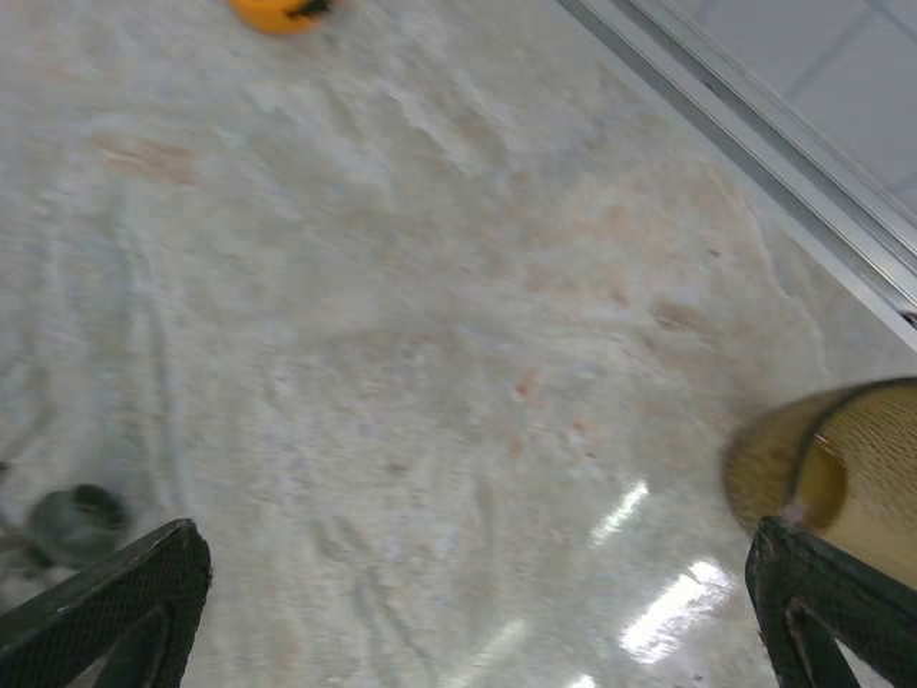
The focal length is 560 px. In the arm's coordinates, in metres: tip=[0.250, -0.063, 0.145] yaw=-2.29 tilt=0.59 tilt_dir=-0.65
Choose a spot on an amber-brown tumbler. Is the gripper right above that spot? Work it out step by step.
Amber-brown tumbler: at (846, 466)
Going straight down, the gripper lands at: (490, 472)
Error right in the picture: about 0.142 m
Error up in the picture: about 0.002 m
Picture right, in the arm's axes = (cos(yaw), sin(yaw)) = (cos(-2.29), sin(-2.29)) = (-0.659, -0.752)
Picture up, in the arm's axes = (-sin(yaw), cos(yaw)) = (0.752, -0.659)
Move = error right * picture right + error up * picture up = 0.142 * (-0.659, -0.752) + 0.002 * (0.752, -0.659) = (-0.092, -0.108) m
New position = tip + move = (0.250, -0.063) + (-0.092, -0.108) = (0.158, -0.171) m
Length of the move = sqrt((-0.092)^2 + (-0.108)^2) = 0.142 m
Lined up (within 0.02 m)? 0.142 >= 0.02, so no
